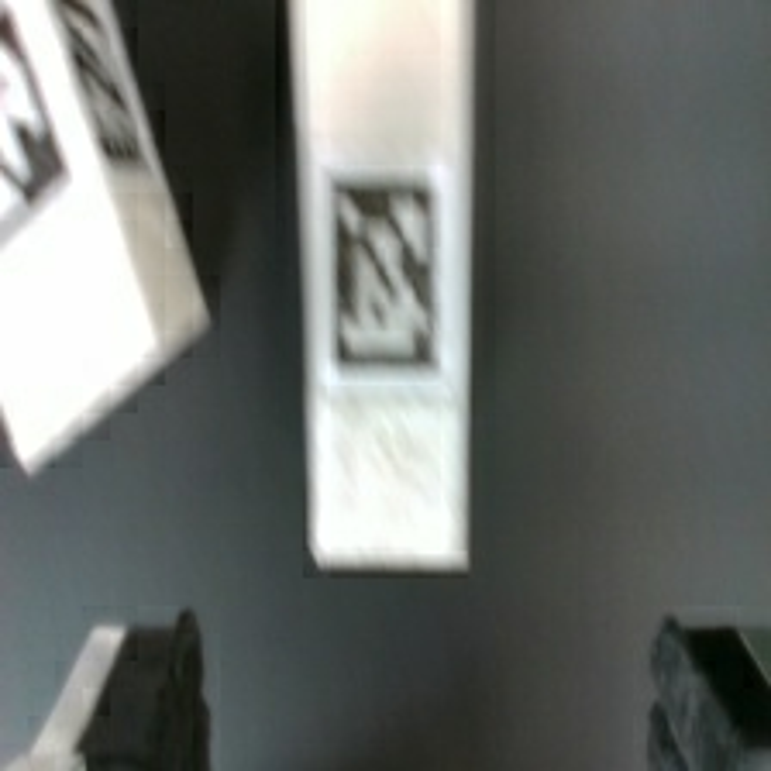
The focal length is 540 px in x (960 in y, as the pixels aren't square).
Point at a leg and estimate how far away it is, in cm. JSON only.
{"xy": [387, 294], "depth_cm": 10.2}
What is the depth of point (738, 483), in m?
0.14
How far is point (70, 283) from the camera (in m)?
0.10
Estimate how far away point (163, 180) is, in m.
0.12
